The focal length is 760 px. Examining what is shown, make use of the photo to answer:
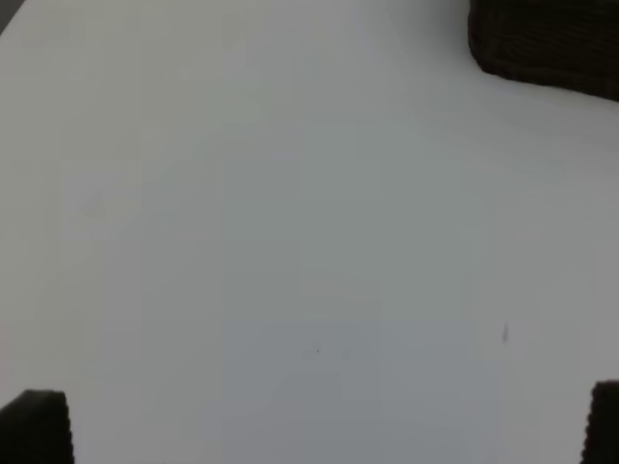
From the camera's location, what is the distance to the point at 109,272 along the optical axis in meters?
0.41

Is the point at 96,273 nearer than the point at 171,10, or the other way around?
the point at 96,273

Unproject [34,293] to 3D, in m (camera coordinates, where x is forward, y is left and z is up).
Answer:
(0.399, 0.144, -0.032)

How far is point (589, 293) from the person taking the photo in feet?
1.43

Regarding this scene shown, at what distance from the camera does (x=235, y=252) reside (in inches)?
16.84

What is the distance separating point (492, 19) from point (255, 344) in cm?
25.3

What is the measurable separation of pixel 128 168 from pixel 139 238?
0.05 m

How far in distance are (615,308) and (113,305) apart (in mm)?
278

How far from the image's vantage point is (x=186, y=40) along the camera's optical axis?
0.52 metres

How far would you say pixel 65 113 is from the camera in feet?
1.54

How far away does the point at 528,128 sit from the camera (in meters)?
0.50

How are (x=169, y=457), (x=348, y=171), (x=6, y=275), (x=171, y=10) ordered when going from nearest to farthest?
(x=169, y=457), (x=6, y=275), (x=348, y=171), (x=171, y=10)

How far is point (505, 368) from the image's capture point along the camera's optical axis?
1.329 ft

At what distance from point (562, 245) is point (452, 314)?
8.7 centimetres

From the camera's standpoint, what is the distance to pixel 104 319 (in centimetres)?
39.6

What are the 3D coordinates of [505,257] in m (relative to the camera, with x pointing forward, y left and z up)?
(0.445, -0.115, -0.015)

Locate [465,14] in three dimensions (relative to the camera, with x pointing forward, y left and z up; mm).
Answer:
(562, -116, 161)

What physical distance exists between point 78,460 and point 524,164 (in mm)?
418

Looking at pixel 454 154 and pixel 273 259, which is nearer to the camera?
pixel 273 259

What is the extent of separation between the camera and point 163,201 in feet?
1.45

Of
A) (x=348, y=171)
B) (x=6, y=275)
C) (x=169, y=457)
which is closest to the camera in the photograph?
(x=169, y=457)

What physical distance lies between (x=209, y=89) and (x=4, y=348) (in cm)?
20.8

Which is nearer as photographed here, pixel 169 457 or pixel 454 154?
pixel 169 457
